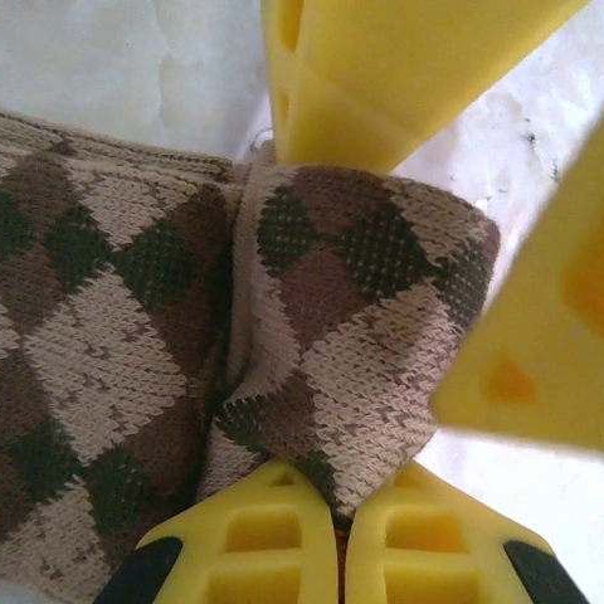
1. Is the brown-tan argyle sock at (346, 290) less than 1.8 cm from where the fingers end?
nope
